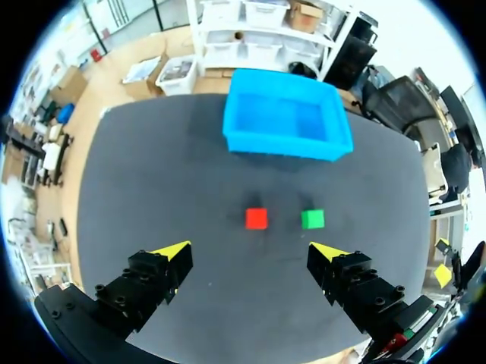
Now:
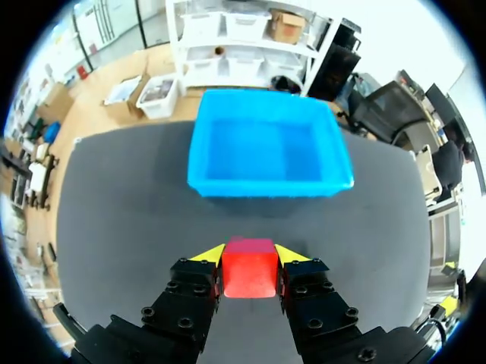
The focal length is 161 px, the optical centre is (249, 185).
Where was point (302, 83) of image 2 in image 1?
[318, 71]
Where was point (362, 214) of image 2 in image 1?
[363, 183]
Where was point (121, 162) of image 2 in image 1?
[155, 124]
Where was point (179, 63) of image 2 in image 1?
[199, 45]
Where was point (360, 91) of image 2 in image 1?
[374, 82]
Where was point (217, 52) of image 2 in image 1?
[236, 37]
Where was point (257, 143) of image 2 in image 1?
[275, 114]
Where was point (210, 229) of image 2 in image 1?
[235, 176]
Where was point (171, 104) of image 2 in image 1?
[191, 83]
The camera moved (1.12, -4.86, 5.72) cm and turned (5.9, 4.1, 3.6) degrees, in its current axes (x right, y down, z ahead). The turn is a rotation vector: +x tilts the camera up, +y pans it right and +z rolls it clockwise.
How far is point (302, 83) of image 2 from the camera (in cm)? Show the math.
Same point in image 1: (318, 71)
Lens distortion: too large to triangulate
Depth by eye ≈ 122.0 cm
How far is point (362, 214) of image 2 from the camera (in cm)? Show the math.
Same point in image 1: (363, 183)
Lens distortion: too large to triangulate
Depth by eye ≈ 26.7 cm
